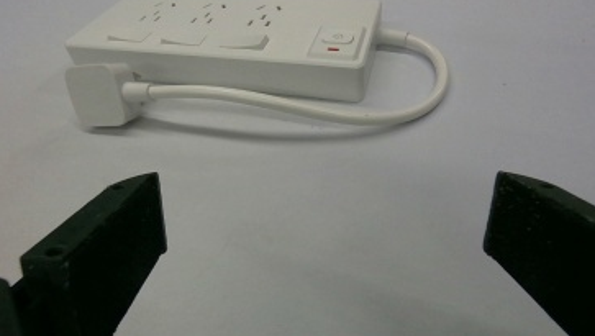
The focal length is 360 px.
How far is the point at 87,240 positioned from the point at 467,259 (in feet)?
0.43

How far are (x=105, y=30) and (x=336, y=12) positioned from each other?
168 mm

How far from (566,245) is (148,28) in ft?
0.87

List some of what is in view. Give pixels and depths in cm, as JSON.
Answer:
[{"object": "strip", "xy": [227, 43], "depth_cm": 22.2}]

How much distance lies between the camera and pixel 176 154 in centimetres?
19.4

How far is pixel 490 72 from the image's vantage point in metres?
0.22

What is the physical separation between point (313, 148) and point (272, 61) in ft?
0.20

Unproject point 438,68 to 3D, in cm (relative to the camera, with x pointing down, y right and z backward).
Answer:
(-6.1, 8.6, -21.8)

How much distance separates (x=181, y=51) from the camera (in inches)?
8.80

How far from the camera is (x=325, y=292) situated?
5.34 inches

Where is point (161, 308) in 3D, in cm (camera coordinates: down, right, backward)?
(5.4, -5.2, -13.6)

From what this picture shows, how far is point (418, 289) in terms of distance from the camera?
0.13 metres

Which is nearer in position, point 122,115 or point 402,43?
point 122,115

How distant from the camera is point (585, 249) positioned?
0.07 m

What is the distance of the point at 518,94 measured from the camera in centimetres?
20.2

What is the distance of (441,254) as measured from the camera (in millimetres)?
142

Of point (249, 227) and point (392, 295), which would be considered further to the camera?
point (249, 227)

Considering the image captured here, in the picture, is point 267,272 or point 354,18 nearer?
point 267,272
